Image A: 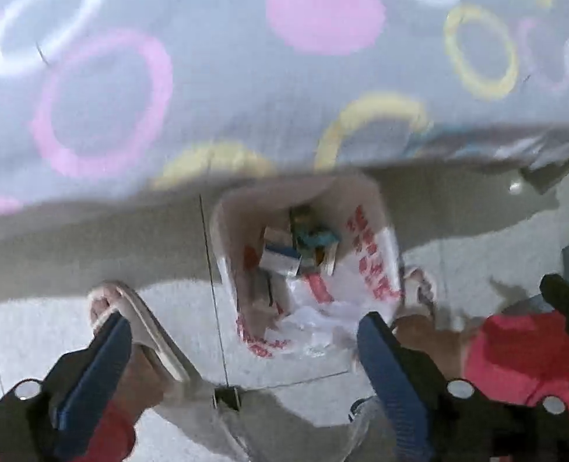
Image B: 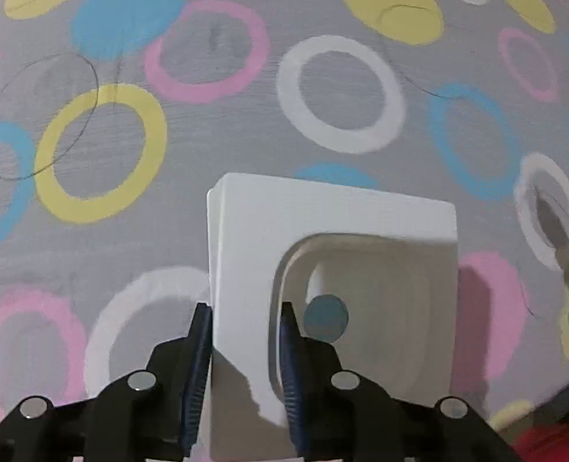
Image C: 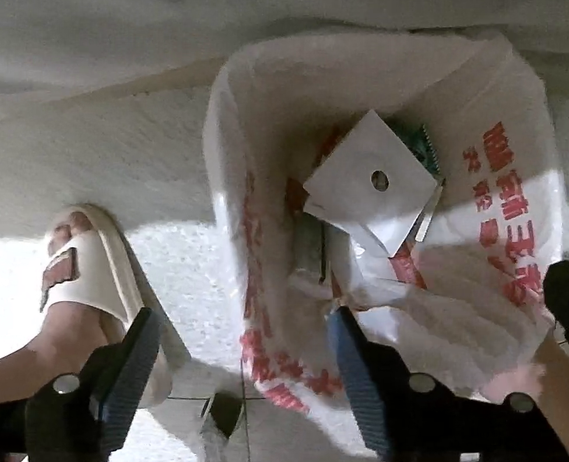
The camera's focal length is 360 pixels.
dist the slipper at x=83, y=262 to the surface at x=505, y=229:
40.2 cm
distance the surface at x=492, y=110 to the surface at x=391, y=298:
18.6 cm
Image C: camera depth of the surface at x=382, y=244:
31.7 cm
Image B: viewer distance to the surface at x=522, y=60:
30.7 cm
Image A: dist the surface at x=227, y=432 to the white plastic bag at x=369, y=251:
42.5 cm
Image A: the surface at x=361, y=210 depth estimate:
51.6 cm
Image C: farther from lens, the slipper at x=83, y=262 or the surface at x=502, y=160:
the slipper at x=83, y=262
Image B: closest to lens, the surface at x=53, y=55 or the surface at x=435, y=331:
the surface at x=435, y=331
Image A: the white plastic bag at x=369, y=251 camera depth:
51.7 cm
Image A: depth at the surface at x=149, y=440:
57.1 cm
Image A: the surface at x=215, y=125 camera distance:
21.3 cm
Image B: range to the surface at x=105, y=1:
24.6 cm
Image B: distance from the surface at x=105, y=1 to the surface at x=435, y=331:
35.0 cm
